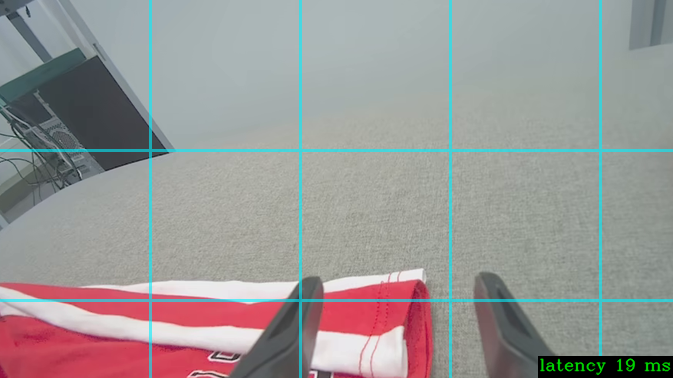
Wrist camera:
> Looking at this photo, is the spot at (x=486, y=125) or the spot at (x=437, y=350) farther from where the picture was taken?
The spot at (x=486, y=125) is more distant.
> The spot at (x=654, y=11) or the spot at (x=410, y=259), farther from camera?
The spot at (x=654, y=11), it's more distant.
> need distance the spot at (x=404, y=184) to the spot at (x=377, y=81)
My estimate is 0.541 m.
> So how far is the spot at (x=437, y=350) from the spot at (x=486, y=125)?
Approximately 0.193 m.
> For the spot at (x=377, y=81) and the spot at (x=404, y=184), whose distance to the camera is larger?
Looks like the spot at (x=377, y=81).
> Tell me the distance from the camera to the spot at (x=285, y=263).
Approximately 0.233 m.
